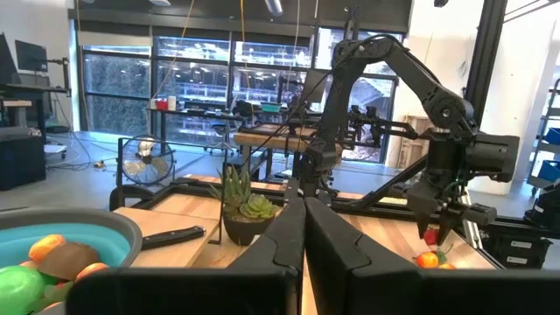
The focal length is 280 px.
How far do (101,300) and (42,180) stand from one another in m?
3.863

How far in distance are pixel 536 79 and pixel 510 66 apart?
1.084 feet

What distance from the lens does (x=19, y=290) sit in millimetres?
235

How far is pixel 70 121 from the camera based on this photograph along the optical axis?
4.258 m

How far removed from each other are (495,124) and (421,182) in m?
3.964

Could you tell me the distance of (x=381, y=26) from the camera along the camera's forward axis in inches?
161.95

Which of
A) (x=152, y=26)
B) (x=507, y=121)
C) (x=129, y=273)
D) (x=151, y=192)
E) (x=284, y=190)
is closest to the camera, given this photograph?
(x=129, y=273)

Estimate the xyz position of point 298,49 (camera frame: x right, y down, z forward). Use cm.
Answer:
(25.4, -164.8, 420.5)

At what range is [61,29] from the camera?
4.213m

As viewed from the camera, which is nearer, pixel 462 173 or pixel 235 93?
pixel 462 173

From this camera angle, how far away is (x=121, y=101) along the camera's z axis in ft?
15.189

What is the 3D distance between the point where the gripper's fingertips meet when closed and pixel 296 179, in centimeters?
73.5

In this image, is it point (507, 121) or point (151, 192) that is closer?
point (151, 192)

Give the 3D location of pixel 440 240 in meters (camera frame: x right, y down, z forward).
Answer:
(0.303, 0.153, 0.537)

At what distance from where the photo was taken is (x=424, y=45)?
12.800ft

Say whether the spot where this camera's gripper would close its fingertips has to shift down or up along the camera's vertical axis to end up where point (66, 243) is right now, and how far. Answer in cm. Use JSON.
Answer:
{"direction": "down", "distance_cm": 6.8}

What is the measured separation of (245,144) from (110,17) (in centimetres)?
402.9

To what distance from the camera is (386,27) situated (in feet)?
13.469

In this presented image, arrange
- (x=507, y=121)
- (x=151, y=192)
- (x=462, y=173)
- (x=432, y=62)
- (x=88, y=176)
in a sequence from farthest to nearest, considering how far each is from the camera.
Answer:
(x=432, y=62)
(x=507, y=121)
(x=88, y=176)
(x=151, y=192)
(x=462, y=173)

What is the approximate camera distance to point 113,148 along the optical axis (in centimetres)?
411.9

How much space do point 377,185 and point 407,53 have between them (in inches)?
132.90

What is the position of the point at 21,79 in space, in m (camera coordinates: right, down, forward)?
(-2.969, -0.925, 3.201)

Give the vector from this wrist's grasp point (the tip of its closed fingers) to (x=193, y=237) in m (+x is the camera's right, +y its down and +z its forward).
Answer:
(-0.148, 0.102, 0.334)

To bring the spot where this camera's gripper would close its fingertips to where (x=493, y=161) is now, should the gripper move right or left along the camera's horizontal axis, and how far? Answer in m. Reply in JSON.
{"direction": "right", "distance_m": 0.332}

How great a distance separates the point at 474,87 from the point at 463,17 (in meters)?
4.084

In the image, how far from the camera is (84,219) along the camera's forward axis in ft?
1.055

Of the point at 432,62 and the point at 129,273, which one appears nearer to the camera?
the point at 129,273
